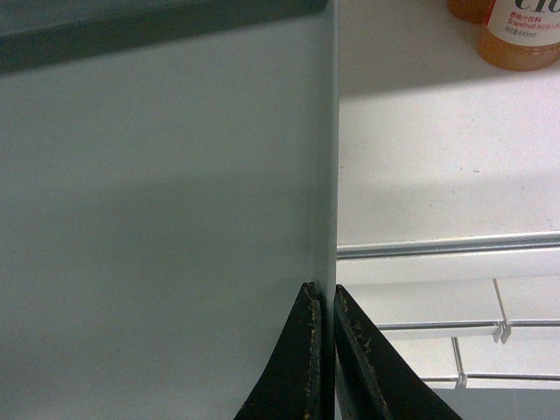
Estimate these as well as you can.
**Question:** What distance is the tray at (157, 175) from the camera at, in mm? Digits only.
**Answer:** 138

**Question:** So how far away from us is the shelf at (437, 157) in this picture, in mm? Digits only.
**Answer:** 251

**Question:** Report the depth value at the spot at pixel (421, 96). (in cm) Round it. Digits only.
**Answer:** 28

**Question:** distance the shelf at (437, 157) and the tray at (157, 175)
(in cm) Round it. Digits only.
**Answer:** 20

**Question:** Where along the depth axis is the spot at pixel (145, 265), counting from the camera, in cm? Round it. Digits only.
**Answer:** 12

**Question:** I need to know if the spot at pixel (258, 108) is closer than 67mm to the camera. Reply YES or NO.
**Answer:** NO

